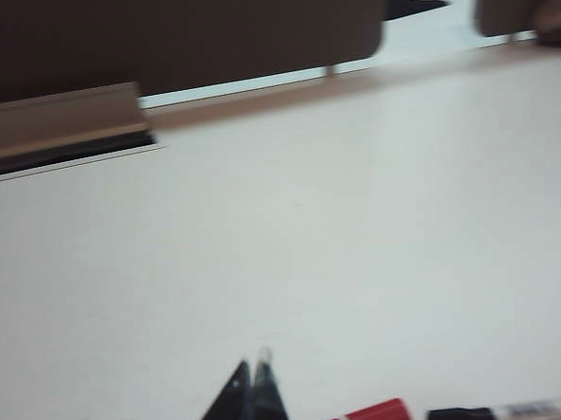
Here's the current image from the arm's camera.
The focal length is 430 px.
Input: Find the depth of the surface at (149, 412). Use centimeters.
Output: 24.2 centimeters.
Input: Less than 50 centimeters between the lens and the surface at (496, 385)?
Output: Yes.
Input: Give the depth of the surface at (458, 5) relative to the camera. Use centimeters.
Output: 121.4 centimeters.
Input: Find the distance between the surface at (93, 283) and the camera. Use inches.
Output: 13.3 inches.
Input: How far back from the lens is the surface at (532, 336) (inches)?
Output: 10.2 inches.
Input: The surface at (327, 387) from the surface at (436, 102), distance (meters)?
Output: 0.478 meters.
